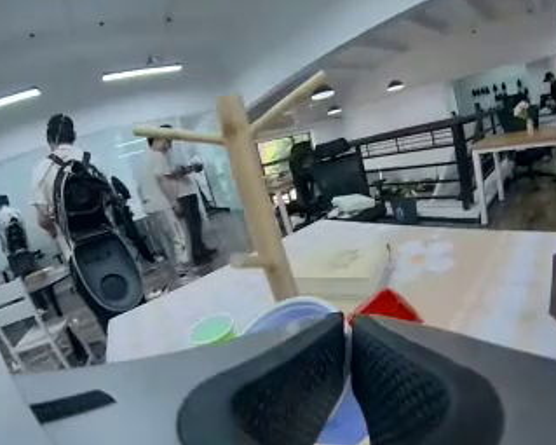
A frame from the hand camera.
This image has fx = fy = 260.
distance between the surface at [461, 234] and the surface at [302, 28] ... 3.8 m
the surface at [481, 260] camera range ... 0.4 m
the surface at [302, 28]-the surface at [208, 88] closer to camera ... the surface at [302, 28]
